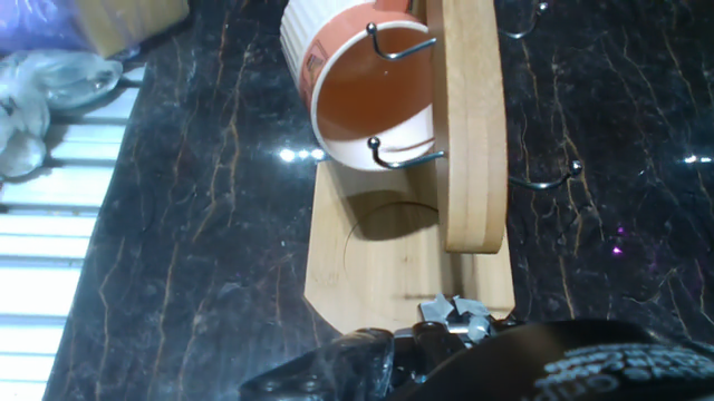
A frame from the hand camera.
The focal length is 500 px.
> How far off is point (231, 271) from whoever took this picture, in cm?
That's 37.6 cm.
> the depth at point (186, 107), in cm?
That's 44.8 cm.
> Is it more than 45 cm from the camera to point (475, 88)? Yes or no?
No
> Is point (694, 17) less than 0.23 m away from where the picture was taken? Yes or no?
No
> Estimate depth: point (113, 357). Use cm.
I'd estimate 34.4 cm.
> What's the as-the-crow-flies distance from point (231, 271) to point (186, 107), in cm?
Straight line: 16.4 cm.
